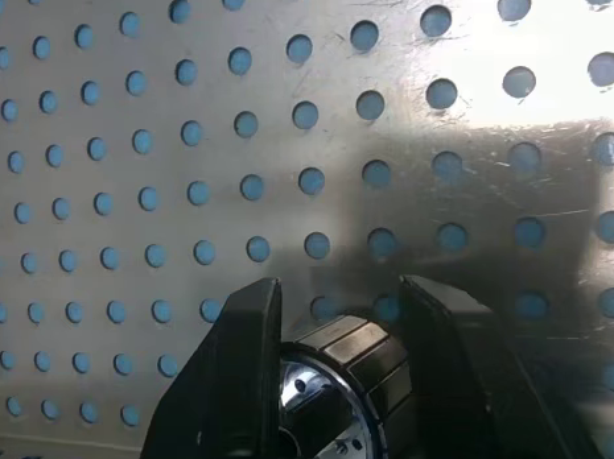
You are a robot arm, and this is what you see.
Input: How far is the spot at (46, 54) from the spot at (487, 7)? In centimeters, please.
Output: 11.6 cm
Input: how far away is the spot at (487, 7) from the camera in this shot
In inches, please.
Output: 4.2 in
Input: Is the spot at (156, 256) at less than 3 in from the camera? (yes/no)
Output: no
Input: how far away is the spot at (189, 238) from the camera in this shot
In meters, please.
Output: 0.133 m
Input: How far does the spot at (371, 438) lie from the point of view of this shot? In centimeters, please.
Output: 8.5 cm
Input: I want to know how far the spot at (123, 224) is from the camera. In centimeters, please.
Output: 13.9 cm
